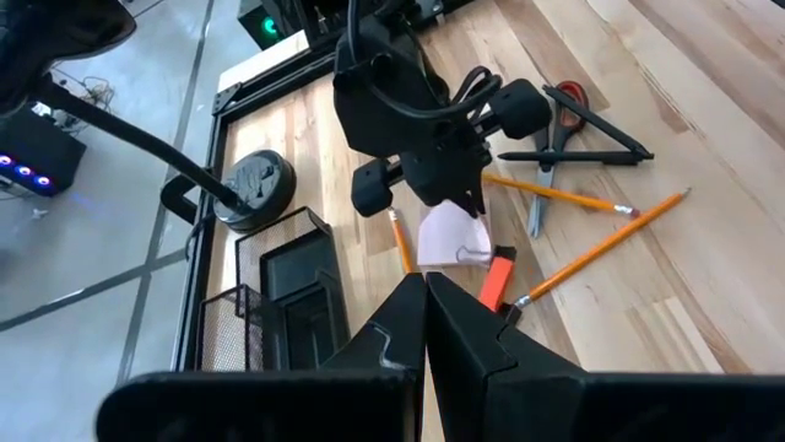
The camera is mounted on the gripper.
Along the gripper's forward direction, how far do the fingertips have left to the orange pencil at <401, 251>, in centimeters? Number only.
30.4
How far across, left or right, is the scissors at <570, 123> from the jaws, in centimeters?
right 17.9
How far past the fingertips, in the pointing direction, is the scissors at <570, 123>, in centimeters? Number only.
34.3
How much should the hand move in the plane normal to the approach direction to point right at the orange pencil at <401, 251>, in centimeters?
left 0.4 / down 12.1
